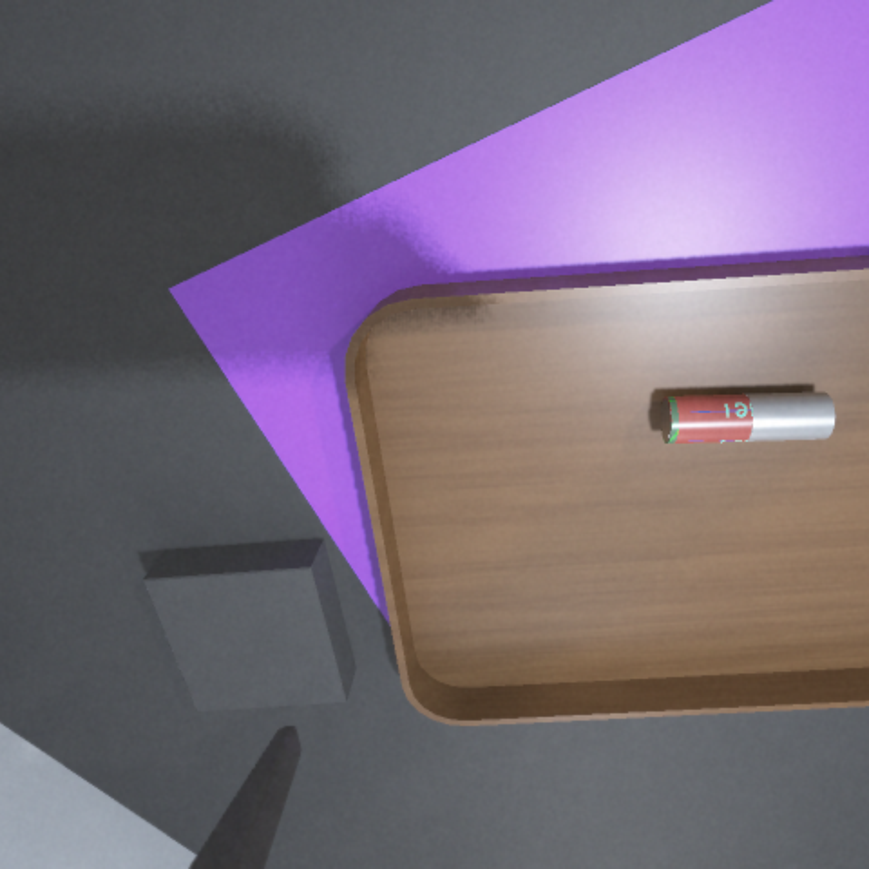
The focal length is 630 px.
[request] Does the battery sit on the left-hand side of the gripper in this picture? Write 1 for yes and 0 for no.
[reply] 0
[request] Is the tray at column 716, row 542 leftward or rightward of the gripper?
[reply] right
[request] From where this photo was taken, how far away is the battery, in inches? Leave out the unit.
[reply] 10.6
